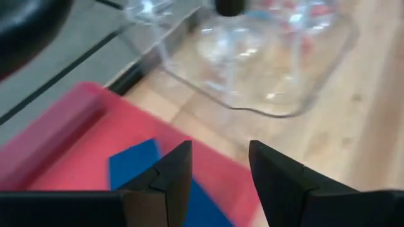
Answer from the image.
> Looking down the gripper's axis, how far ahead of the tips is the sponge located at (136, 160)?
Roughly 12.0 cm
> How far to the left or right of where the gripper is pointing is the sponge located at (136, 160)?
9.2 cm to the left
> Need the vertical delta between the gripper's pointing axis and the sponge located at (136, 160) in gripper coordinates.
8.2 cm down
